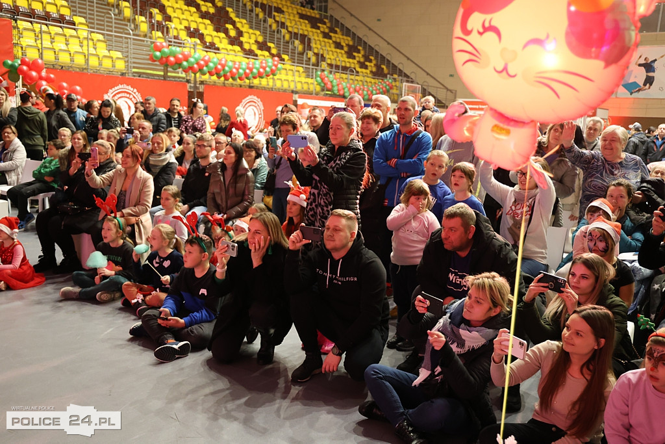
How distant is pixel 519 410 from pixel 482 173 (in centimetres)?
164

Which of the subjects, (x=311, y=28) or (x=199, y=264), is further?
(x=311, y=28)

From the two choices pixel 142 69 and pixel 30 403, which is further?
pixel 142 69

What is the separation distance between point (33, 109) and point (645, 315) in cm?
708

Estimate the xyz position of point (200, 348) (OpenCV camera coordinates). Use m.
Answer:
(-0.83, 0.80, 3.48)

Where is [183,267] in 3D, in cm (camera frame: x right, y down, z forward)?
(-101, 31, 372)

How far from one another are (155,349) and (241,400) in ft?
2.68

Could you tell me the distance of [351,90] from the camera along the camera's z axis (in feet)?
47.3

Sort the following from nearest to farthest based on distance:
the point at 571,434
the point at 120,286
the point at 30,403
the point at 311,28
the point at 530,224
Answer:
the point at 571,434
the point at 30,403
the point at 530,224
the point at 120,286
the point at 311,28

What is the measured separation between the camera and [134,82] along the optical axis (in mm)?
9656

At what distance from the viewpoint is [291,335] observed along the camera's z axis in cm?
378

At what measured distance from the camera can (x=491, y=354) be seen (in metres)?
2.50

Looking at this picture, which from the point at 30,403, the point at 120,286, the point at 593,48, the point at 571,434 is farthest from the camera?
the point at 120,286

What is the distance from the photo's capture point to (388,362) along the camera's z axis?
334 centimetres

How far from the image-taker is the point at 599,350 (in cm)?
220

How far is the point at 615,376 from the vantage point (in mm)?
2428

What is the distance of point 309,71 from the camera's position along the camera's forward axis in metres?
14.9

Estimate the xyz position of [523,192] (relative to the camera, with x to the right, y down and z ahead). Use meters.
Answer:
(1.24, -0.19, 3.57)

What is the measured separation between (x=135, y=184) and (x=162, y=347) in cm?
215

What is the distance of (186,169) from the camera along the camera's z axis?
6320 mm

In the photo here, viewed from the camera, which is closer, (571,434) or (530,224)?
(571,434)

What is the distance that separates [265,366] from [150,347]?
780 millimetres

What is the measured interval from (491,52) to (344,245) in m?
1.76
